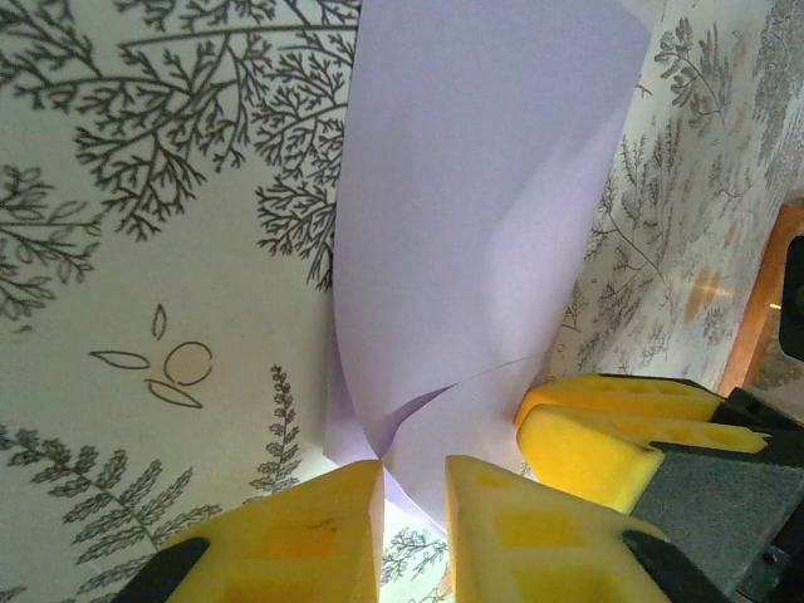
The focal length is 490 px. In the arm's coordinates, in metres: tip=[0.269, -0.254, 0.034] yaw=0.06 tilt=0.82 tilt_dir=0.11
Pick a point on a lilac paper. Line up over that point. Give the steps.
Lilac paper: pixel (490, 103)
Spot straight below the gripper: (349, 437)
Error right in the image: about 0.043 m
Error up in the image: about 0.066 m
Image right, in the arm's axes = (cos(yaw), sin(yaw)) = (cos(0.06), sin(0.06)) = (0.998, 0.060)
Image up, in the arm's axes = (-sin(yaw), cos(yaw)) = (-0.060, 0.998)
Move = error right * image right + error up * image up = 0.043 * (0.998, 0.060) + 0.066 * (-0.060, 0.998) = (0.039, 0.068) m
Target = tip + move = (0.269, -0.254) + (0.039, 0.068) = (0.308, -0.186) m
Distance to move = sqrt(0.039^2 + 0.068^2) = 0.078 m
Already lined up (within 0.02 m)? 0.078 >= 0.02, so no
